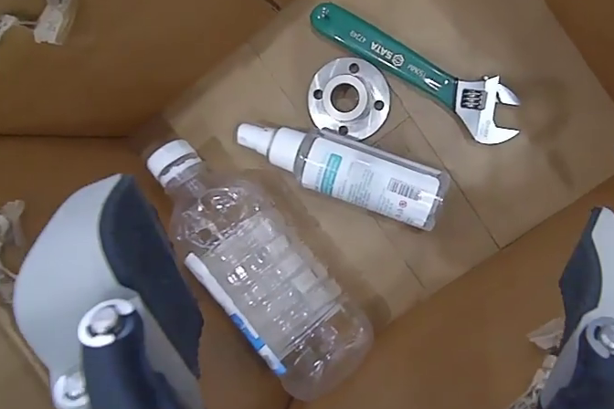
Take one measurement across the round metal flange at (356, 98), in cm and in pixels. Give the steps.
True span ≈ 5.8 cm
Edges: (310, 84), (391, 109)
Span in pixels = √((391 − 310)² + (109 − 84)²) = 85 px
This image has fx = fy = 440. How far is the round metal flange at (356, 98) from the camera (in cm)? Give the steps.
Distance = focal length × true span ÷ span in pixels = 440 × 5.8 ÷ 85 = 30.0 cm
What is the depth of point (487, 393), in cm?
17.2
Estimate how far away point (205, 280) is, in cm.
27.3
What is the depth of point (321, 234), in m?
0.32
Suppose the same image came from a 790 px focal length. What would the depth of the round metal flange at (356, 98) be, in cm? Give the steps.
Distance = focal length × true span ÷ span in pixels = 790 × 5.8 ÷ 85 = 53.9 cm
